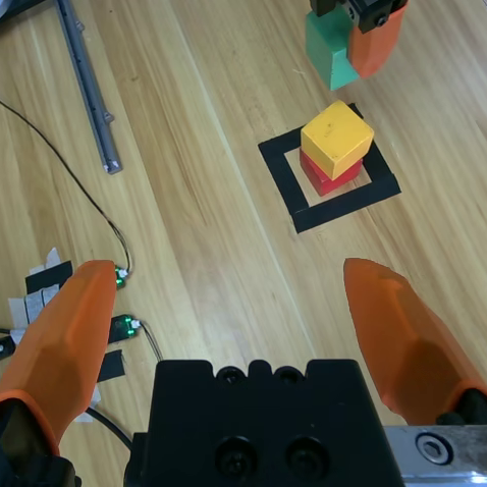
(1) The red cube at x=324, y=185 is how far from the camera?
Solution: 356 mm
(2) Please identify which of the green cube at x=327, y=31 and the yellow cube at x=338, y=138 is nearest the camera.
Solution: the green cube
(3) how wide the yellow cube at x=338, y=138 is?
Solution: 49 mm
